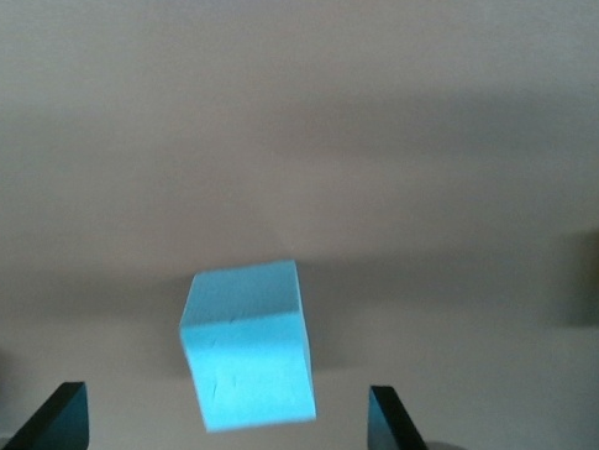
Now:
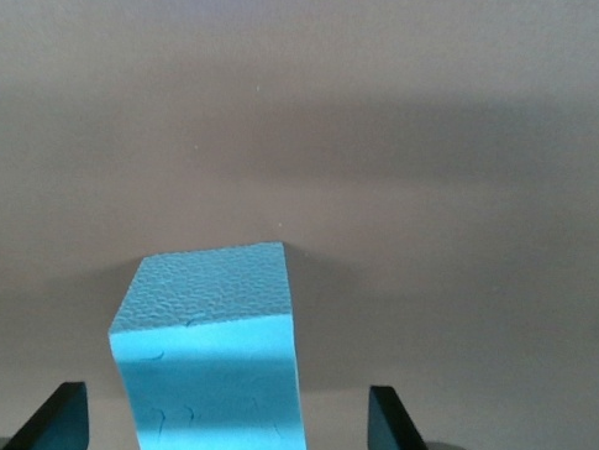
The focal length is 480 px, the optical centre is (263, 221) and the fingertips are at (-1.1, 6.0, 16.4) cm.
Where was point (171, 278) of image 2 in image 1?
[217, 288]
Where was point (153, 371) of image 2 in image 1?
[209, 354]
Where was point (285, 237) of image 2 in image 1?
[297, 256]
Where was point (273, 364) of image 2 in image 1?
[288, 348]
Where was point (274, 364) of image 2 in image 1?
[289, 348]
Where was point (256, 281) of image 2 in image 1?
[275, 290]
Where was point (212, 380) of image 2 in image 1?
[247, 360]
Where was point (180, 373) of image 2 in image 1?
[227, 355]
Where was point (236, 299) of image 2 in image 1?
[262, 303]
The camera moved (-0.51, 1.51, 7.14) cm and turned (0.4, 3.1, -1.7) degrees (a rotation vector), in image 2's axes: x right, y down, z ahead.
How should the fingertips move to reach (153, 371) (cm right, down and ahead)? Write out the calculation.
Match in image 1: (209, 354)
Lens distortion: small
Without the rotation = (209, 354) rotated by (-0.4, -3.1, 1.7) degrees = (178, 357)
Parallax in x = 178 - 153 = 25 px
Pixels from centre = 178 - 263 = -85 px
Depth = (focal length * move right - pixels from centre * move ahead) / parallax = (480 * (-0.51) - (-85) * 7.14) / 25 = (-244.8 - (-606.9)) / 25 = 362.1 / 25 = 14.5 cm
Right of the camera = (x - centre x) * depth / focal length = (153 - 263) * 14.5 / 480 = -3.3 cm
Down from the camera = (y - centre y) * depth / focal length = (371 - 221) * 14.5 / 480 = 4.5 cm
From the fingertips = (right, down, depth) - fingertips = (-3.3, 4.5, 14.5) - (-1.1, 6.0, 16.4) = (-2.2, -1.5, -1.9) cm
Between the fingers? maybe
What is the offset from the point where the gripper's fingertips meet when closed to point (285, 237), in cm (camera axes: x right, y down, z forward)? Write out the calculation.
Match in image 1: (297, 256)
Lens distortion: small
Without the rotation = (297, 256) rotated by (-0.4, -3.1, 1.7) degrees = (270, 260)
Parallax in y = 260 - 237 = 23 px
Pixels from centre = 260 - 221 = 39 px
Depth = (focal length * move down - pixels from centre * move ahead) / parallax = (480 * 1.51 - 39 * 7.14) / 23 = (724.8 - 278.46) / 23 = 446.34 / 23 = 19.4 cm
Right of the camera = (x - centre x) * depth / focal length = (285 - 263) * 19.4 / 480 = 0.9 cm
Down from the camera = (y - centre y) * depth / focal length = (237 - 221) * 19.4 / 480 = 0.6 cm
From the fingertips = (right, down, depth) - fingertips = (0.9, 0.6, 19.4) - (-1.1, 6.0, 16.4) = (2.0, -5.4, 3.0) cm
Between the fingers? no
